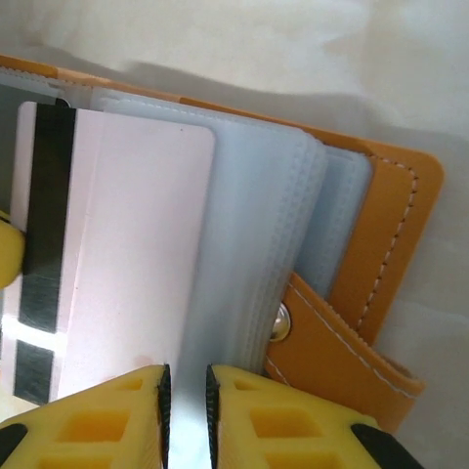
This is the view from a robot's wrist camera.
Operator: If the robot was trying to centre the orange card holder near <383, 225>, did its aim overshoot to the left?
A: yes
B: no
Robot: A
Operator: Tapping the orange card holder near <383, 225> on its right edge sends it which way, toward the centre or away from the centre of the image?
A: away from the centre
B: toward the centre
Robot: B
